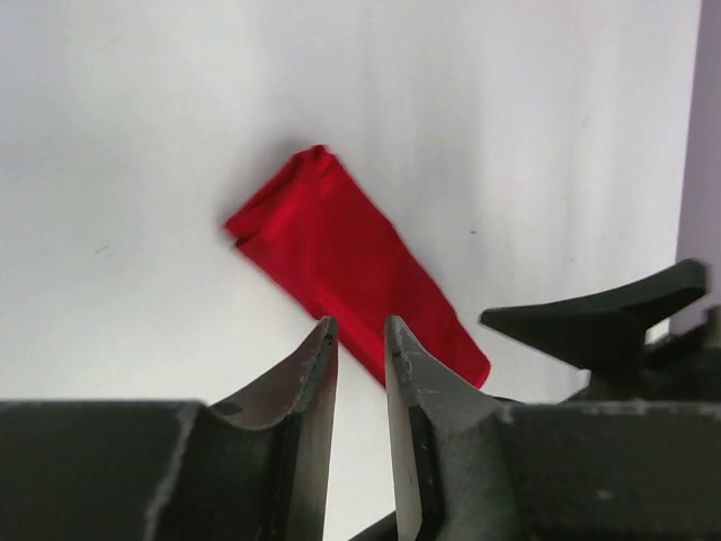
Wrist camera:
| depth order the point at (x=285, y=397) vs the point at (x=330, y=62) - farther | The point at (x=330, y=62) |
| Euclidean the point at (x=496, y=316)–the point at (x=353, y=387) | 112mm |
| more distant: the point at (x=514, y=201) or the point at (x=496, y=316) | The point at (x=514, y=201) |
| distance from camera to the point at (x=353, y=387) | 316mm |
| the point at (x=19, y=69)/the point at (x=428, y=272) closer to camera | The point at (x=19, y=69) |
| d(the point at (x=285, y=397), the point at (x=19, y=69)) | 197mm |
